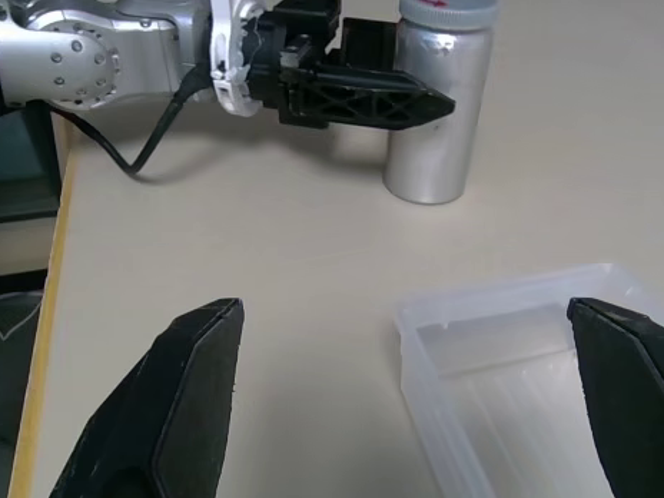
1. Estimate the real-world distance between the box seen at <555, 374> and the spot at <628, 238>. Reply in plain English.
Around 127 mm, point to point.
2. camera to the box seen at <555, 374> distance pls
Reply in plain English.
Close to 220 mm.
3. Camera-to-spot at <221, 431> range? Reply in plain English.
It's 99 mm away.
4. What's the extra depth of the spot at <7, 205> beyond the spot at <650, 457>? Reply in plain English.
Just about 1309 mm.
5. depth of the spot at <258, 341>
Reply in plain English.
236 mm from the camera.
